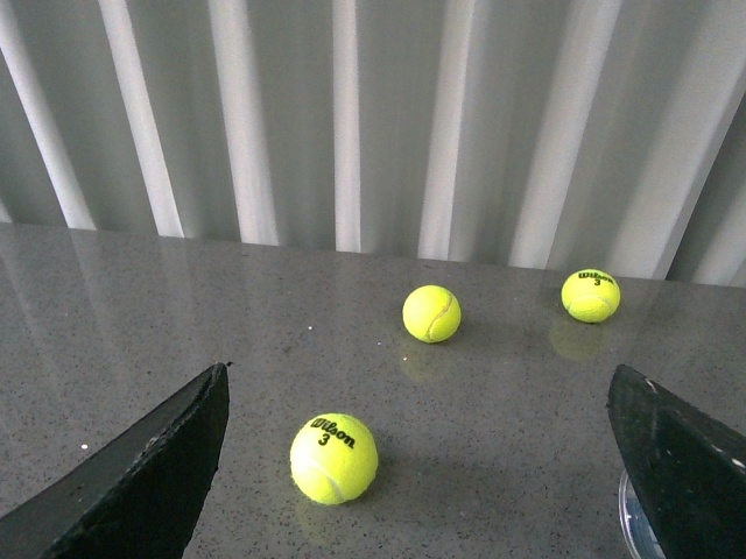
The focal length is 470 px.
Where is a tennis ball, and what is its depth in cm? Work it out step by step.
Location: (332, 451)
Opposite edges: (333, 414), (333, 503)
Size in the image = 503 - 414 = 89 px
Real size ≈ 6.5 cm
Depth = focal length × real size / size in the image = 470 × 6.5 / 89 = 34.3 cm
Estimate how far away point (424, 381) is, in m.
0.493
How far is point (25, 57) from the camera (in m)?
0.636
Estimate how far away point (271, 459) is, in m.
0.400
